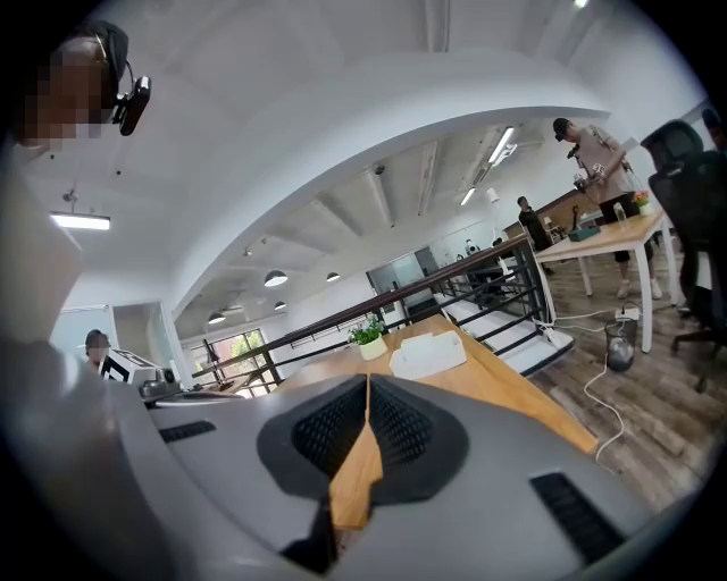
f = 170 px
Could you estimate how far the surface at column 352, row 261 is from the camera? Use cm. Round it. The surface at column 352, row 261 sits about 754cm away.
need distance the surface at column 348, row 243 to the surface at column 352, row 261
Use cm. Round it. Somewhere around 83cm.
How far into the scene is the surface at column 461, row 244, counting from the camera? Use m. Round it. Its depth is about 6.45m.
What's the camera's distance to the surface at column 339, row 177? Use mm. The camera is 1463mm from the surface at column 339, row 177.
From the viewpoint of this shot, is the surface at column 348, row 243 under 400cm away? no
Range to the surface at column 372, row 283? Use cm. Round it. It's roughly 767cm from the lens.
